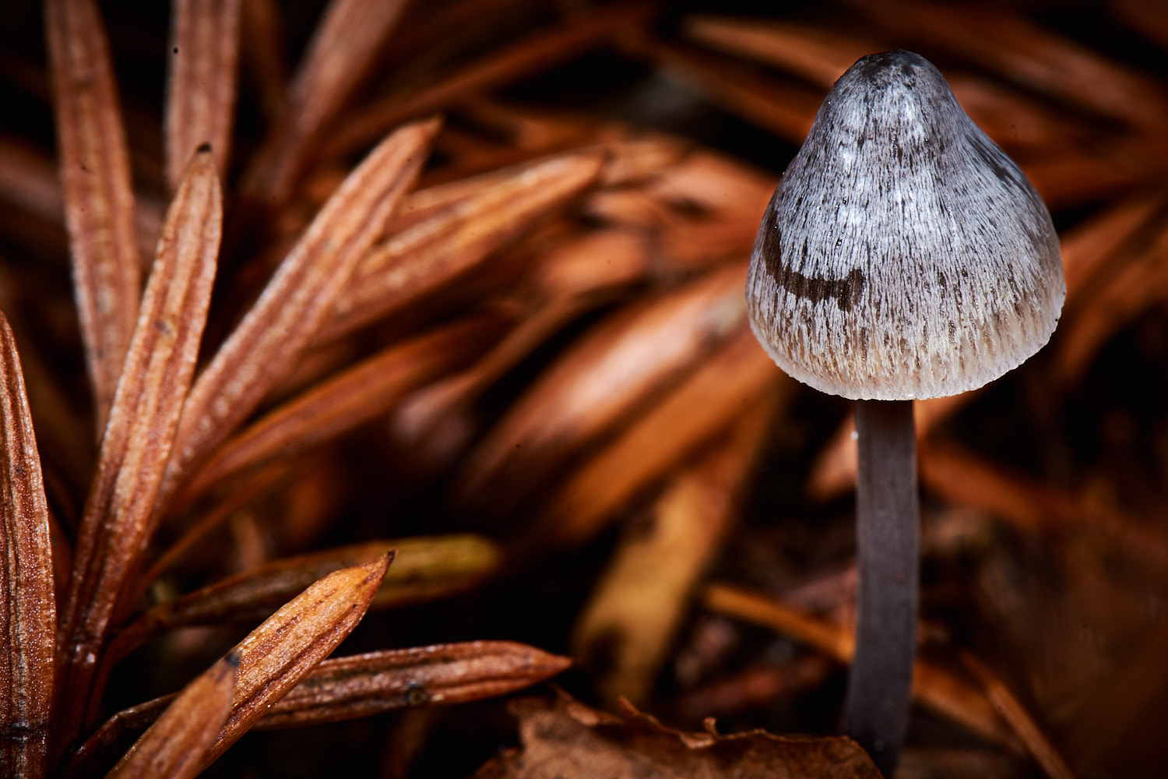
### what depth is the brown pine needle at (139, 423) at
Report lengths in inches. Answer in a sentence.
From where the picture was taken, the brown pine needle at (139, 423) is about 1.9 in away.

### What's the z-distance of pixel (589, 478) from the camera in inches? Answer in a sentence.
Relative to the camera, pixel (589, 478) sits at a depth of 2.5 in.

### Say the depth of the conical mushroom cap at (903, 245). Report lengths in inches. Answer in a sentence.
The conical mushroom cap at (903, 245) appears at a camera distance of 1.6 in.

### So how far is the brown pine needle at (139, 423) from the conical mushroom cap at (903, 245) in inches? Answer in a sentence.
Measured in 3D, the distance from the brown pine needle at (139, 423) to the conical mushroom cap at (903, 245) is 1.0 in.

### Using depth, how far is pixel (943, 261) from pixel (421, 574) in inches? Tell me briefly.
The estimated distance from pixel (421, 574) to pixel (943, 261) is 0.9 in.

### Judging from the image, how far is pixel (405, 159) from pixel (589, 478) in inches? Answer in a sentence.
A string stretched from pixel (405, 159) to pixel (589, 478) would measure 0.7 in.

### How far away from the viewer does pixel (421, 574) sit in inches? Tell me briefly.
Pixel (421, 574) has a depth from the camera of 2.1 in.

